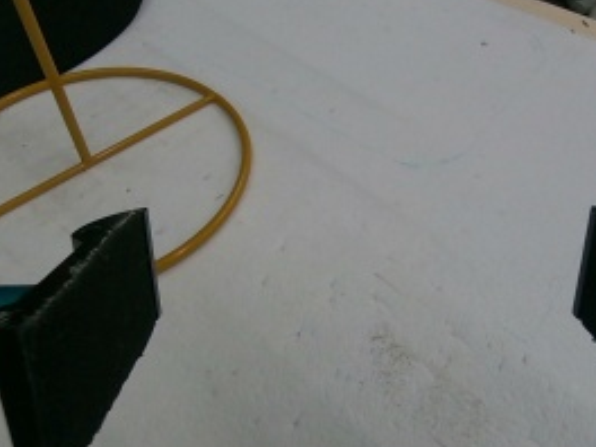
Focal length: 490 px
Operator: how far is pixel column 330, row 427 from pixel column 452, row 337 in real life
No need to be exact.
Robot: 6 cm
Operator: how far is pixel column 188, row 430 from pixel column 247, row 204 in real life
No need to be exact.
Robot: 10 cm
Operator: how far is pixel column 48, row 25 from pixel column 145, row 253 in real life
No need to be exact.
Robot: 28 cm
